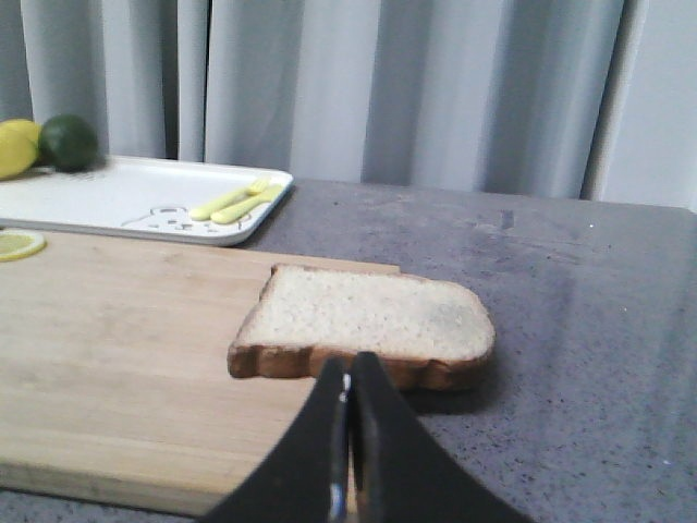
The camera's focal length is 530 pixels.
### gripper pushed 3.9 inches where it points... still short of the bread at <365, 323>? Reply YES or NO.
YES

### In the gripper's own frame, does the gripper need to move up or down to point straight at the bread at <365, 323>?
down

